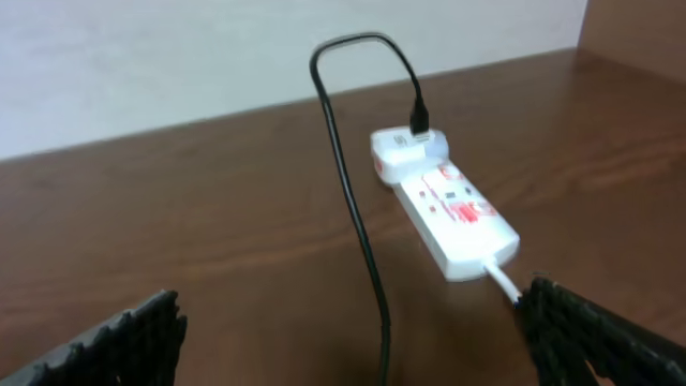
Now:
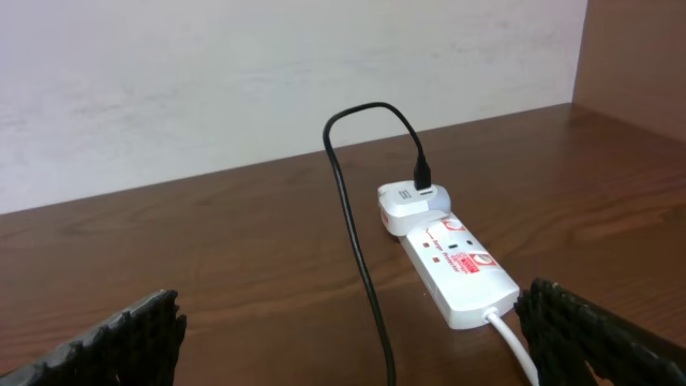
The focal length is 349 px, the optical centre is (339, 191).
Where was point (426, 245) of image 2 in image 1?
[421, 193]
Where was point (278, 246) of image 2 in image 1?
[265, 197]
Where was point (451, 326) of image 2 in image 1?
[447, 276]
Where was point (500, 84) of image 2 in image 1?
[503, 24]
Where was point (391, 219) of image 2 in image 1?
[385, 166]
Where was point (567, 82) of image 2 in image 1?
[574, 23]
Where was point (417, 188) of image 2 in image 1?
[413, 133]
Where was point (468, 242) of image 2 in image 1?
[467, 190]
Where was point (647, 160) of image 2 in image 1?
[656, 105]
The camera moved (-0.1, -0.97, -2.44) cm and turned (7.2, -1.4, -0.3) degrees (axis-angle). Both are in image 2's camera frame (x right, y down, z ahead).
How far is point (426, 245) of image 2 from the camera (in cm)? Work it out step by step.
Same point in image 1: (421, 193)
Lens distortion: small
Without the rotation = (421, 193) rotated by (-7.2, 1.4, 0.3) degrees = (431, 238)
Disparity in y = 238 - 245 = -7 px, too small to triangulate
Depth by eye ≈ 33.6 cm
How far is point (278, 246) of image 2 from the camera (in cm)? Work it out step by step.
Same point in image 1: (265, 197)
Lens distortion: small
Without the rotation = (265, 197) rotated by (-7.2, 1.4, 0.3) degrees = (273, 241)
Disparity in x = 273 - 278 = -5 px, too small to triangulate
Depth by eye ≈ 40.7 cm
